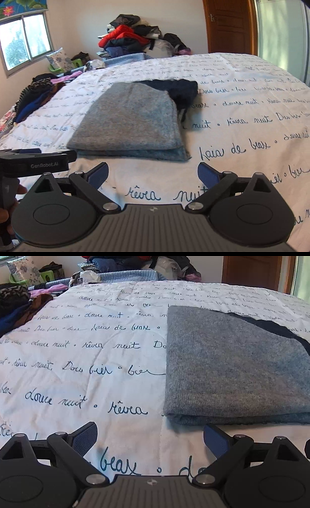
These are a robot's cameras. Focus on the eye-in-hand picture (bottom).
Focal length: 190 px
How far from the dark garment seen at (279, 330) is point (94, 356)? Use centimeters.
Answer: Around 31.3 centimeters
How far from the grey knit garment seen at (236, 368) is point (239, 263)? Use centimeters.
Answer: Around 262.5 centimeters
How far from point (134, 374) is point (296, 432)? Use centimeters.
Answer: Around 21.7 centimeters
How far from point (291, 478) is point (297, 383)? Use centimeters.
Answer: Around 19.2 centimeters
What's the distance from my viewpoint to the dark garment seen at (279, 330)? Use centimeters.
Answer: Around 25.7 centimeters
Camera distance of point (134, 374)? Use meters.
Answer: Around 0.248 meters
